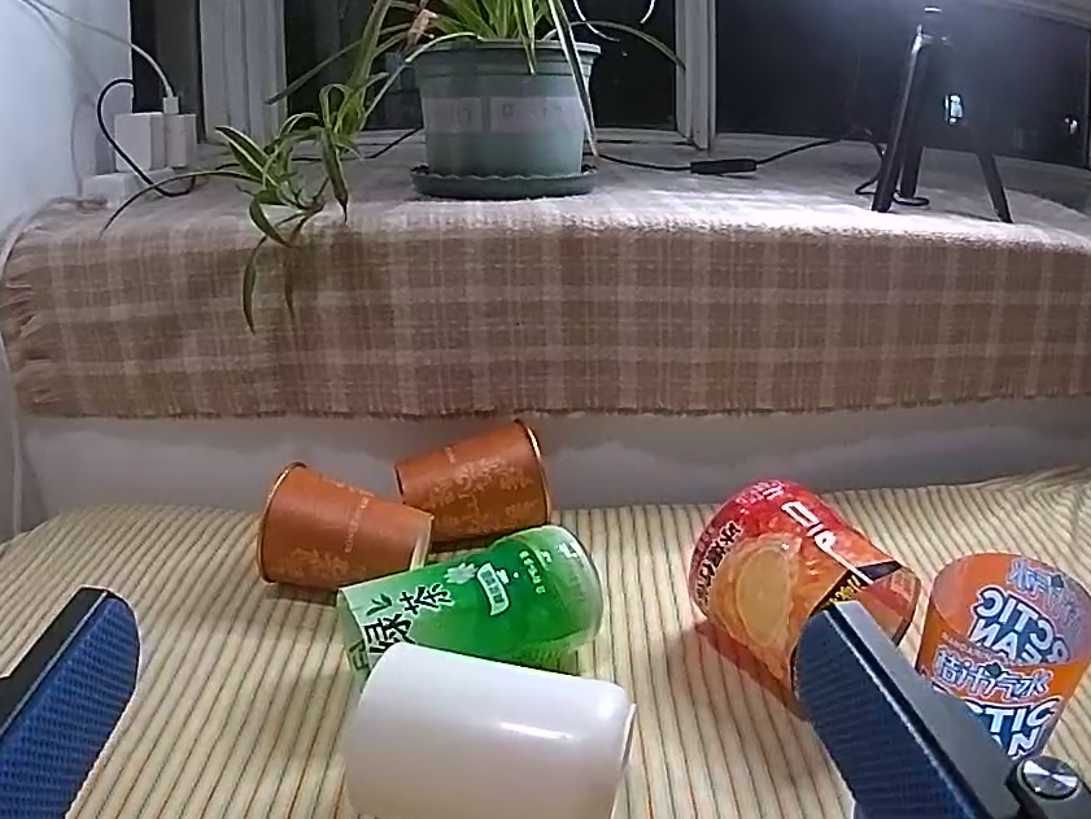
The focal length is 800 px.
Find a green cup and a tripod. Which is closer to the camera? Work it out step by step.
Green cup: at (518, 600), depth ~ 35.4 cm
Tripod: at (928, 91), depth ~ 52.5 cm
Comparison: 35.4 < 52.5
Closer: green cup
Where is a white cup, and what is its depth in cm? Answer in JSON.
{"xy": [467, 746], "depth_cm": 25.6}
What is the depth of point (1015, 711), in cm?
18.4
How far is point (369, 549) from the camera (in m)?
0.417
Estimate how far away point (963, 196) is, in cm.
63.9
